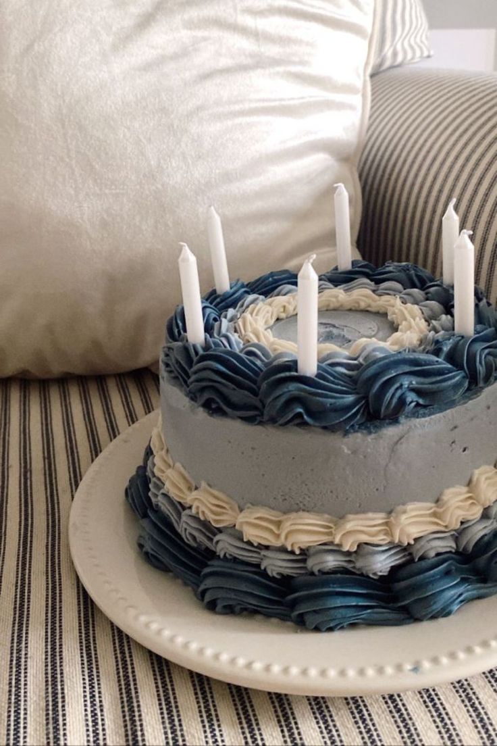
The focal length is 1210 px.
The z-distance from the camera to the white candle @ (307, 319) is 22.8 in.
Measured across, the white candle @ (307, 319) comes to 0.4 in.
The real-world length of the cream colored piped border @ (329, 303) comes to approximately 4.1 in.
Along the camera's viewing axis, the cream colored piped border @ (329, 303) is 27.2 in out.
